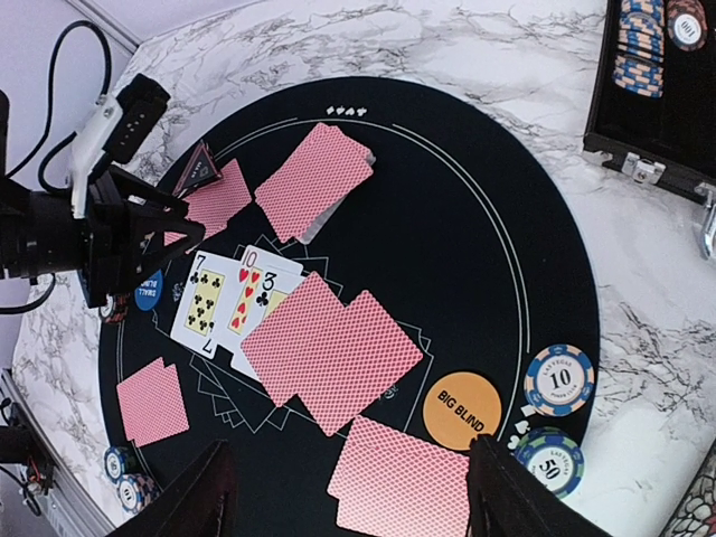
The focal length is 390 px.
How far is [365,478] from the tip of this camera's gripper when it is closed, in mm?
164

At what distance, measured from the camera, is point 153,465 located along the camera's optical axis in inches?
12.04

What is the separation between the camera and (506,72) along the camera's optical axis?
27.4 cm

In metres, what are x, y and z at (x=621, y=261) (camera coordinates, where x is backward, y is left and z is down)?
(-0.204, -0.174, -0.003)

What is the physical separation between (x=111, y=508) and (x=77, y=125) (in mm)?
681

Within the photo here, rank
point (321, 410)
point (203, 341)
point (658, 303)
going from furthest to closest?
point (203, 341) → point (321, 410) → point (658, 303)

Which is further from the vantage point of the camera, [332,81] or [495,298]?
[332,81]

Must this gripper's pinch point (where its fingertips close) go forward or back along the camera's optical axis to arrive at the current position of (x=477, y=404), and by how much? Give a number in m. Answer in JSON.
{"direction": "forward", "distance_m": 0.121}

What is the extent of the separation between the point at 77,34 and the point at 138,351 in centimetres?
67.5

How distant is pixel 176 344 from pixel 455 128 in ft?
1.008

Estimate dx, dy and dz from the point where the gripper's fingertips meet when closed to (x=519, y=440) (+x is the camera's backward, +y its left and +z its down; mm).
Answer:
(-106, -101, 53)

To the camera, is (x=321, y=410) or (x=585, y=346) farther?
(x=321, y=410)

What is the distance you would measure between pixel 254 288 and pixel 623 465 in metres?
0.298

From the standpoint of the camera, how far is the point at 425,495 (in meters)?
0.212

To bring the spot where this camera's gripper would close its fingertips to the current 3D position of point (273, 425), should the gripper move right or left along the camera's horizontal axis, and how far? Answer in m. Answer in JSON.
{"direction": "left", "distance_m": 0.057}

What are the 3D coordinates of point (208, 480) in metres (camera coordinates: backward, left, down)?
(-0.074, 0.032, 0.048)

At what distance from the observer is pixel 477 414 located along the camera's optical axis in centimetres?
21.2

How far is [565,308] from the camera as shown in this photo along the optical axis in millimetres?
211

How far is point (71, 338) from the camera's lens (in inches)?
16.82

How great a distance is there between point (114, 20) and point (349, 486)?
887 mm

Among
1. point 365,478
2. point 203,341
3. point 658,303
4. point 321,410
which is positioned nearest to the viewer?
point 658,303

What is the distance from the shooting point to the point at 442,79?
0.296 meters

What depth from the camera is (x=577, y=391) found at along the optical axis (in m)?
0.181

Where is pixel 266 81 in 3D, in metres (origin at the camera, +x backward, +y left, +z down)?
(-0.389, 0.091, -0.205)

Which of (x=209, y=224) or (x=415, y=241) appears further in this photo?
(x=209, y=224)

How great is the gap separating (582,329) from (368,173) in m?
0.183

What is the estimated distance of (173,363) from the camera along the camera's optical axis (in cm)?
32.6
